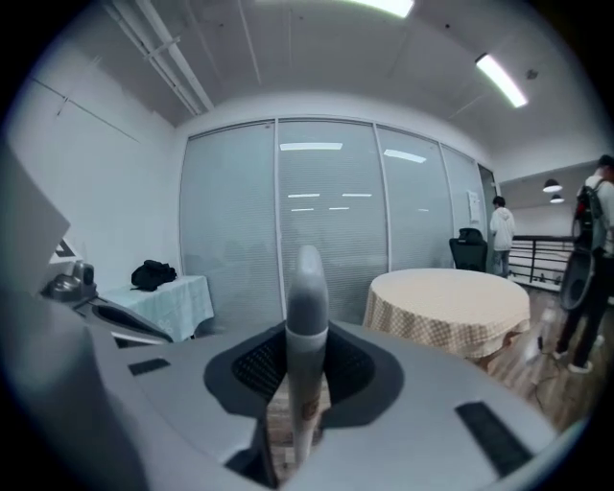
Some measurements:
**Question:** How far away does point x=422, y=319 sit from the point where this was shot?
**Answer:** The picture puts point x=422, y=319 at a depth of 44 cm.

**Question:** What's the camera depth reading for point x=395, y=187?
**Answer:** The depth of point x=395, y=187 is 133 cm.

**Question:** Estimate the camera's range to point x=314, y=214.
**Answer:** The camera is separated from point x=314, y=214 by 130 cm.

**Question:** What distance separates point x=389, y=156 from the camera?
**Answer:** From the viewpoint of this photo, point x=389, y=156 is 131 cm away.

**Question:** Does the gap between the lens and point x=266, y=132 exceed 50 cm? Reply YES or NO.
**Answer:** YES

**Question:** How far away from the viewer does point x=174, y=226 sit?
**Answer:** Point x=174, y=226 lies at roughly 118 cm from the camera.

